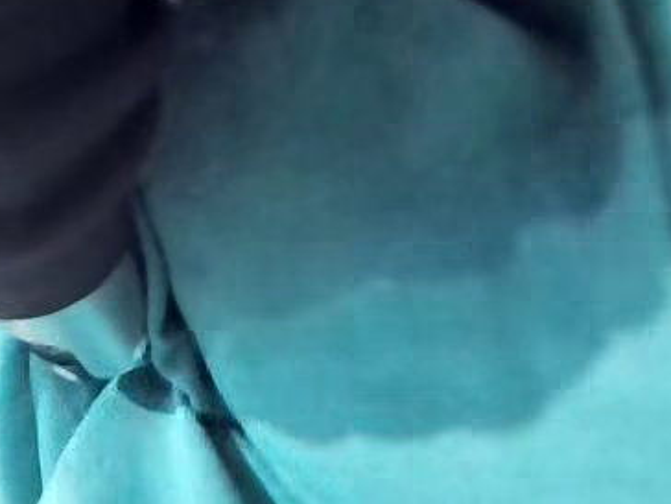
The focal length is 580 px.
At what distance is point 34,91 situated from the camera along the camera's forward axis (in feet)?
0.220

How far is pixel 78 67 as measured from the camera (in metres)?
0.070

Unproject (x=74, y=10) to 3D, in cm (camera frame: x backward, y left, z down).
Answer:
(-6.4, 3.1, -2.9)

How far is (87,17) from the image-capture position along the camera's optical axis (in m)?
0.067

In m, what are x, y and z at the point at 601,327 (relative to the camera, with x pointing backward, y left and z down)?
(-0.109, -0.043, 0.012)

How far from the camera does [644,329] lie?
10.8 centimetres

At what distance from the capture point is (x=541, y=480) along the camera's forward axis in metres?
0.113

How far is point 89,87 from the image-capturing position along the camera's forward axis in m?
0.074

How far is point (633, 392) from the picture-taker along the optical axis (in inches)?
4.19

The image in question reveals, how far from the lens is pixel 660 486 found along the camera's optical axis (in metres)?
0.102

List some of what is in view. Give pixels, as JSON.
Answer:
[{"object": "teal garment", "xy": [419, 324]}]
